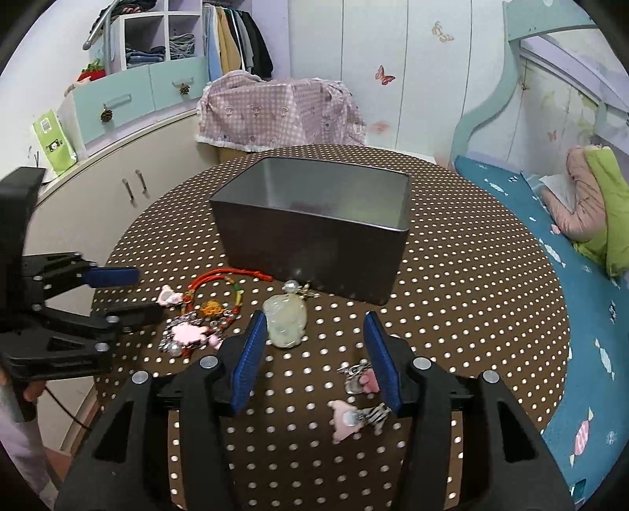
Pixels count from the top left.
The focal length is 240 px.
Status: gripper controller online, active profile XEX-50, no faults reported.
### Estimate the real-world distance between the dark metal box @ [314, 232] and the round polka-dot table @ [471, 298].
14.5 centimetres.

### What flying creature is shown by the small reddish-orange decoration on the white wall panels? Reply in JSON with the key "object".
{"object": "butterfly"}

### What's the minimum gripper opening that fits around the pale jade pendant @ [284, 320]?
3.2 centimetres.

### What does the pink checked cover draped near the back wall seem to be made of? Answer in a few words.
Fabric

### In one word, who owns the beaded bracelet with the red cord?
Unknown

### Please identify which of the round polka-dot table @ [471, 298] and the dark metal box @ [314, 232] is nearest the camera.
The dark metal box.

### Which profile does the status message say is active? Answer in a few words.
XEX-50

